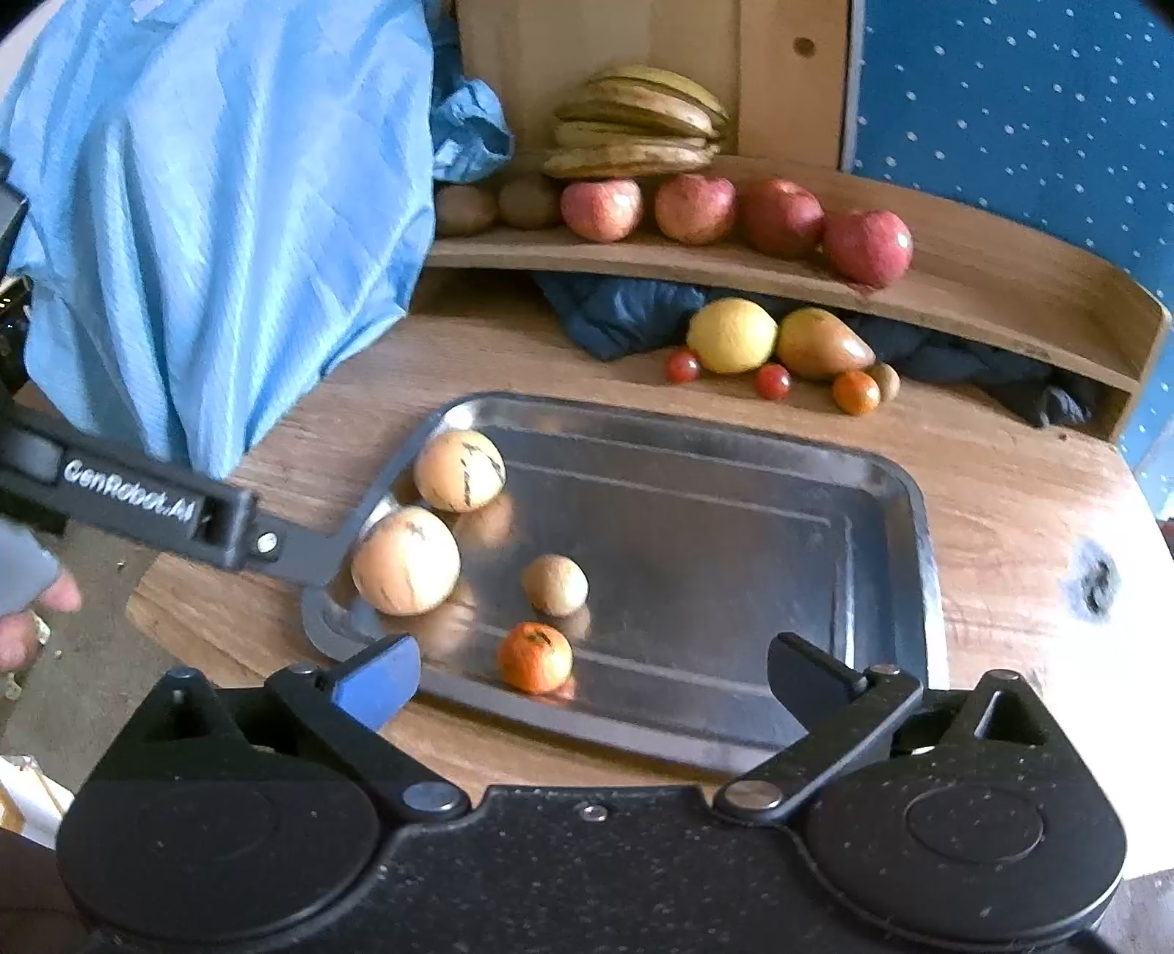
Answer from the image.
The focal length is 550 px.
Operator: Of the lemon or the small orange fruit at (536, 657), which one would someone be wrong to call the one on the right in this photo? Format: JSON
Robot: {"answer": "the small orange fruit"}
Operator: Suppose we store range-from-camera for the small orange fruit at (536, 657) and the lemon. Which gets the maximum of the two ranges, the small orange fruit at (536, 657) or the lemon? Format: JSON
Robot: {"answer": "the lemon"}
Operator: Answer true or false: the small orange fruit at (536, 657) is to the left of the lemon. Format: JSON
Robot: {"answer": "true"}
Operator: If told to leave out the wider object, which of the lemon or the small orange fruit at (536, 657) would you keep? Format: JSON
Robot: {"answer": "the small orange fruit"}
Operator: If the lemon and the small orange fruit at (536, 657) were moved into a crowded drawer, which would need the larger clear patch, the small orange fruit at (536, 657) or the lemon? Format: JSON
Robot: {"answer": "the lemon"}
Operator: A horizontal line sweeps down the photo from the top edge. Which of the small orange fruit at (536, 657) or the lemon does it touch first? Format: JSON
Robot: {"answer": "the lemon"}
